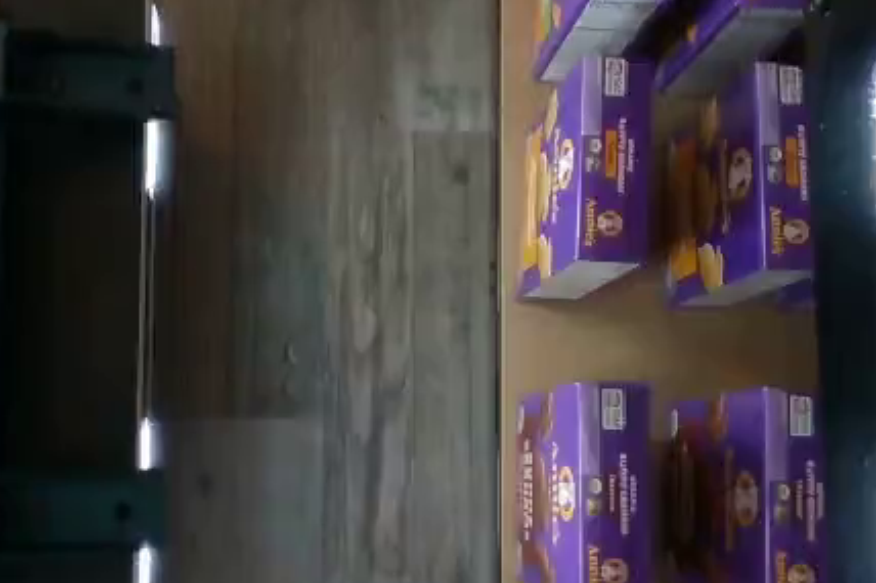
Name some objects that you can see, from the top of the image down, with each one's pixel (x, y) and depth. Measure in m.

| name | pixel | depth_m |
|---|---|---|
| purple snack box | [588, 187] | 0.785 |
| purple snack box | [739, 189] | 0.829 |

